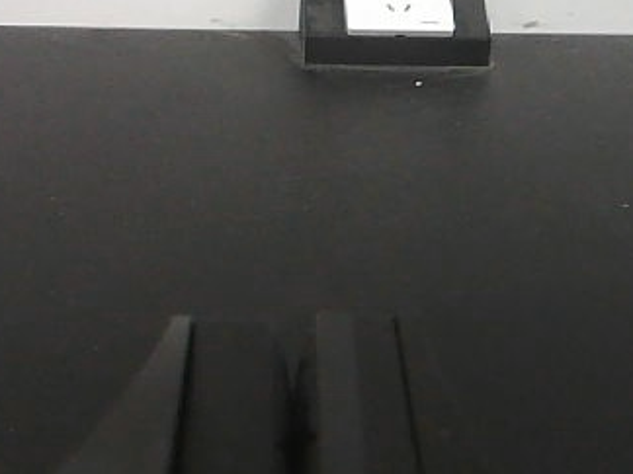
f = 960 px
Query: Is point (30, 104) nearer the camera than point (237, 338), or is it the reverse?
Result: point (237, 338)
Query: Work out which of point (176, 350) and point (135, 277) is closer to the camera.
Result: point (176, 350)
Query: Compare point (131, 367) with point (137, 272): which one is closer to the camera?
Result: point (131, 367)
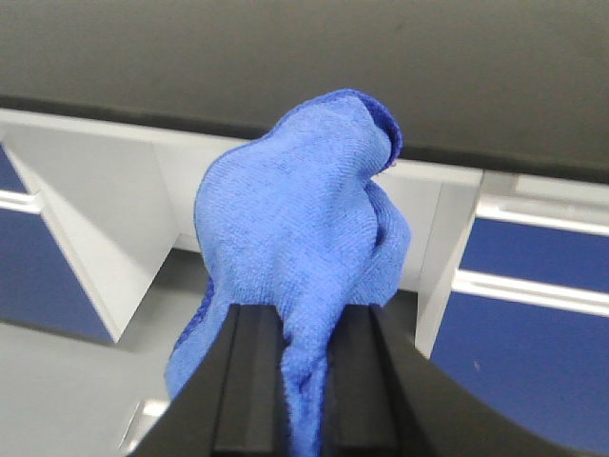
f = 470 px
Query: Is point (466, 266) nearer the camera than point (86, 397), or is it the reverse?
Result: point (466, 266)
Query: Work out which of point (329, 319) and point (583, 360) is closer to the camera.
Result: point (329, 319)
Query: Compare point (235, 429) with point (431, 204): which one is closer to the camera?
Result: point (235, 429)
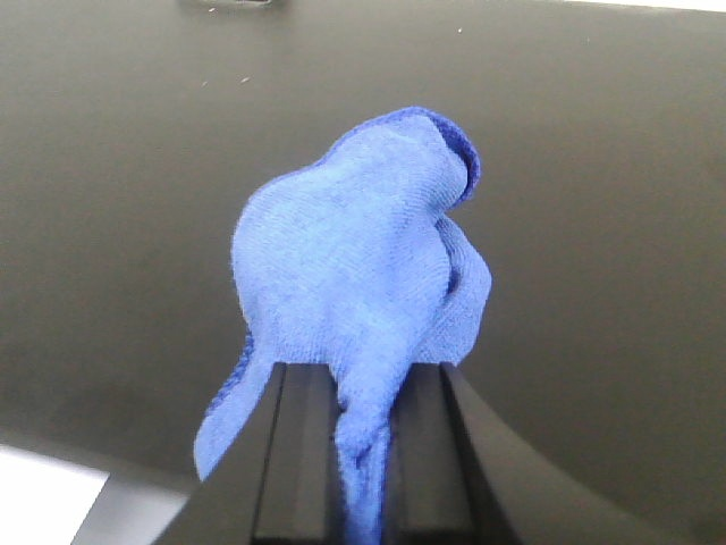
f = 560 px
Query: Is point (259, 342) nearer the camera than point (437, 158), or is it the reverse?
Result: point (259, 342)
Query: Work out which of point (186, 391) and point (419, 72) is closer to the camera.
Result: point (186, 391)
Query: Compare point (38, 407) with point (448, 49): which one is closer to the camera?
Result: point (38, 407)
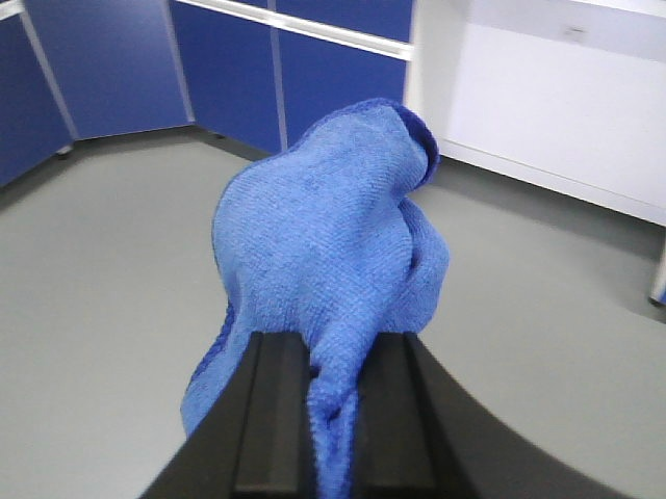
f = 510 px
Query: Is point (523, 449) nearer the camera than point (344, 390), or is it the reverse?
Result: point (523, 449)
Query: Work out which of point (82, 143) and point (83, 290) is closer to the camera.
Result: point (83, 290)
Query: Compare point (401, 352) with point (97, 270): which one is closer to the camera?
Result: point (401, 352)
